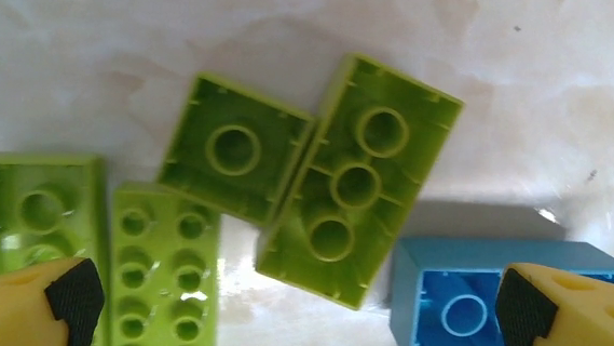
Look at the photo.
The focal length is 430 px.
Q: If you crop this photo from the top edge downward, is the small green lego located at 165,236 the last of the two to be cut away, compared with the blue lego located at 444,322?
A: no
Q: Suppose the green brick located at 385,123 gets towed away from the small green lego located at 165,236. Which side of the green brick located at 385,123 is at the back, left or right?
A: left
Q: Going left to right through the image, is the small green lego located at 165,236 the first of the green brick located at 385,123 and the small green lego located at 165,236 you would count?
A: yes
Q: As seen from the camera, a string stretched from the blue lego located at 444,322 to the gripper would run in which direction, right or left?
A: left
